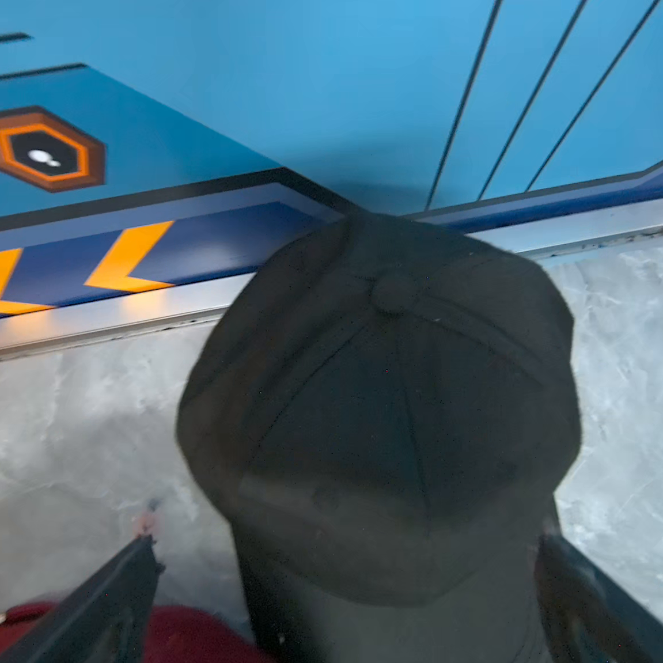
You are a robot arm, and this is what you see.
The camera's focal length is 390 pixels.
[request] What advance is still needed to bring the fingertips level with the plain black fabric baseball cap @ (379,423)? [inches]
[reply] ~1.9 inches.
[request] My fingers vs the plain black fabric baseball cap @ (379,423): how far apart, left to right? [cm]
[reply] Right 1.1 centimetres.
